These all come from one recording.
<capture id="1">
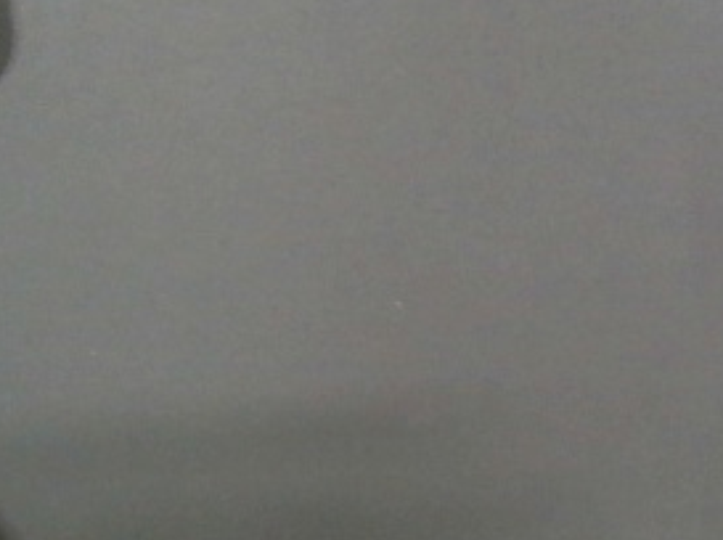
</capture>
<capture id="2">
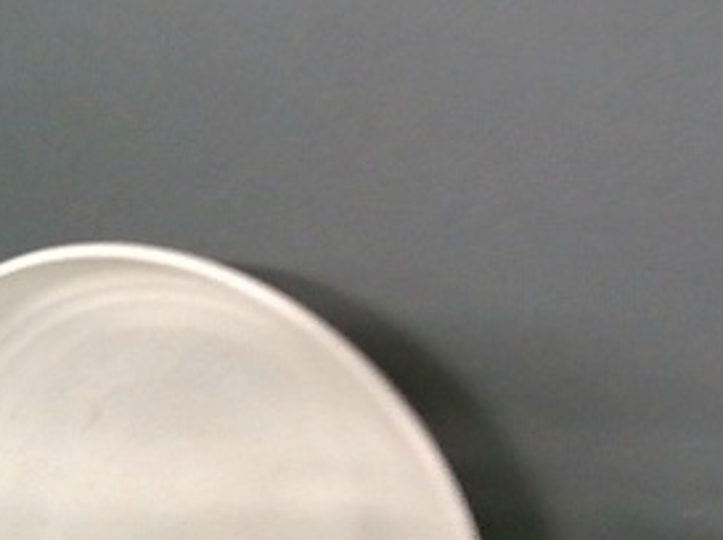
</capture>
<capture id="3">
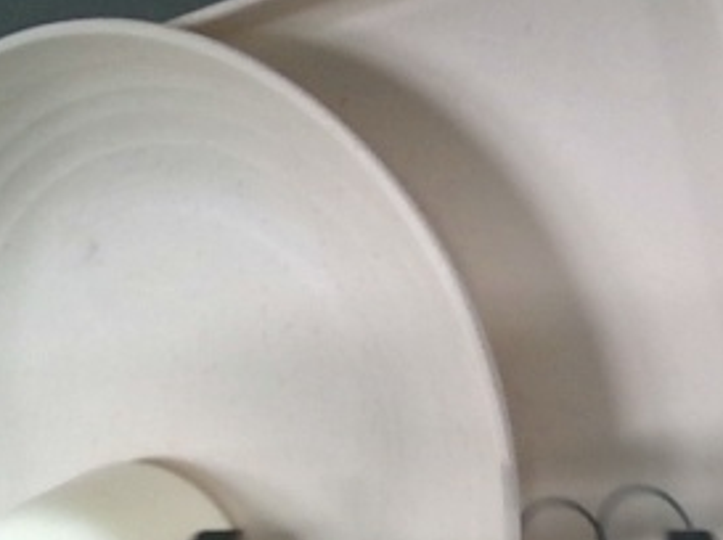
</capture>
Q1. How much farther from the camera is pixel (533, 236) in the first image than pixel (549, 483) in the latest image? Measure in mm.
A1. 306 mm

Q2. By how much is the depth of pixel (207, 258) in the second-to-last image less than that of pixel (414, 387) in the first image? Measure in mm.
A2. 262 mm

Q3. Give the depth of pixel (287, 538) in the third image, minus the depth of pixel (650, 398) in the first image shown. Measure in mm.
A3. -273 mm

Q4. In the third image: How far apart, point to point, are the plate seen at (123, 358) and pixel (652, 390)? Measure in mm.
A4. 137 mm

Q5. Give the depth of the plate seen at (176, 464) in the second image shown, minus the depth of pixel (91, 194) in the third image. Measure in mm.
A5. 40 mm

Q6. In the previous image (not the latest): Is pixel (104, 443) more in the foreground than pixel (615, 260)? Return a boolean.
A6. false

